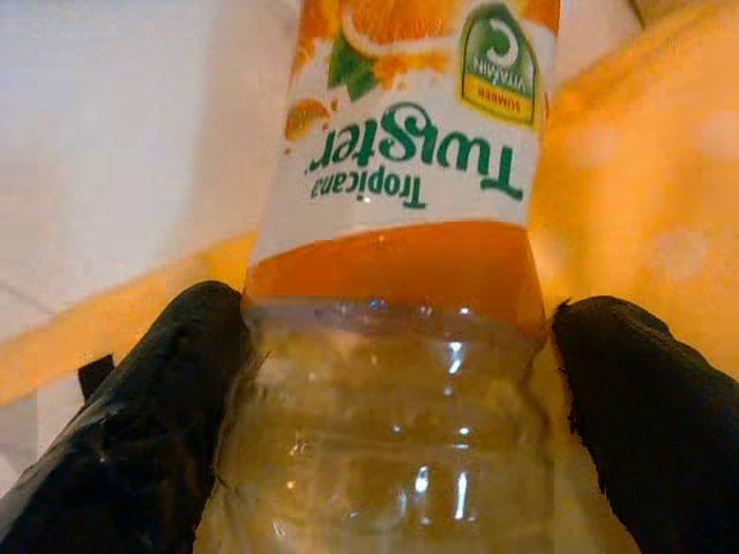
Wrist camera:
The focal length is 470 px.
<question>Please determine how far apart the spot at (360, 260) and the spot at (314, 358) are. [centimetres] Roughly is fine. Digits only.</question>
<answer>2</answer>
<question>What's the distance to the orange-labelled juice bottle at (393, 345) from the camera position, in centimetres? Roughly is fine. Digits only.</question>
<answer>7</answer>
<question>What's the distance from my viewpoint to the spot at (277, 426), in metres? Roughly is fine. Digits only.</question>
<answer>0.08</answer>
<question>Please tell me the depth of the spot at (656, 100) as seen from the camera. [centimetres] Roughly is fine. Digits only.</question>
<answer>11</answer>
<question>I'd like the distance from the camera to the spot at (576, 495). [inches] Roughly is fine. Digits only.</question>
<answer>3</answer>
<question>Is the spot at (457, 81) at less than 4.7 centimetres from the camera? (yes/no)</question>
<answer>No</answer>
